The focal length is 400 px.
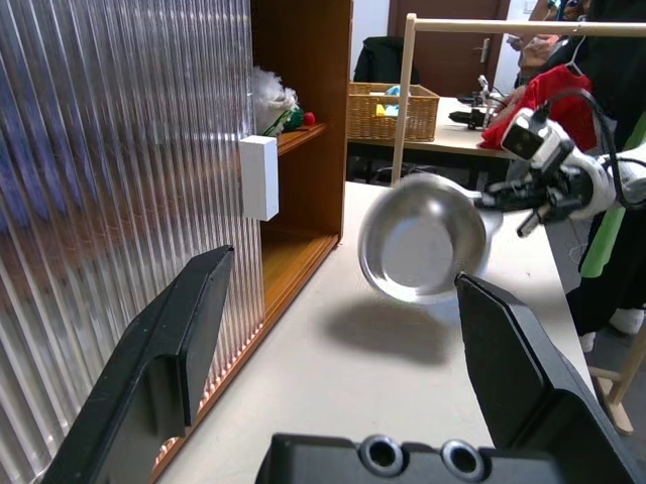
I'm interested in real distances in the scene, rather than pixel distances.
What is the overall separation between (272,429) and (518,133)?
35.5 centimetres

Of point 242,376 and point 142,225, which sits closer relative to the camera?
point 142,225

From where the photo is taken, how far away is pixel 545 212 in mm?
383

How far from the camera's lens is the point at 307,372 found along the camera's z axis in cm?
33.4

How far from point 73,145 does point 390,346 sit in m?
0.293

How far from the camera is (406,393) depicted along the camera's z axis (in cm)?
31.8

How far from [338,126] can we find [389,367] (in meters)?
0.267

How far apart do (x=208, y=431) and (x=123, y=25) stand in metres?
0.254

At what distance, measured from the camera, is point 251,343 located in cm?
33.5

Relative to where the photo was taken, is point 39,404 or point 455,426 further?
point 455,426

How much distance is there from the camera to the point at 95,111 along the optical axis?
0.539 ft

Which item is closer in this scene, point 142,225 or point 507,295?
point 507,295

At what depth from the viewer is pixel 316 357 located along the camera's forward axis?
35.1 centimetres

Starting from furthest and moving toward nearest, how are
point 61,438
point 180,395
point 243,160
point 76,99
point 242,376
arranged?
point 242,376 > point 243,160 > point 61,438 > point 76,99 > point 180,395

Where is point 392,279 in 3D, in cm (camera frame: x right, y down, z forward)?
(6.8, 3.6, 39.3)

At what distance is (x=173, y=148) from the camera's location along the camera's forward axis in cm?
21.1

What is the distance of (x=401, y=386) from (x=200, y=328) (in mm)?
280

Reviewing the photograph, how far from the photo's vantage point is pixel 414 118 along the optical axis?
0.968 meters

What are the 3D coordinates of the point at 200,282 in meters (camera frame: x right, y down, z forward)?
(-0.025, 0.008, 0.082)

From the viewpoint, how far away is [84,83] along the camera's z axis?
15.7 centimetres

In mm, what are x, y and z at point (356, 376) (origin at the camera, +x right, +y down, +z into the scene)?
(28, 112, 332)

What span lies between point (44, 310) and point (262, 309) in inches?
8.04

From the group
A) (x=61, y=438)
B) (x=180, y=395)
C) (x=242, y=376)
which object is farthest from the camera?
(x=242, y=376)
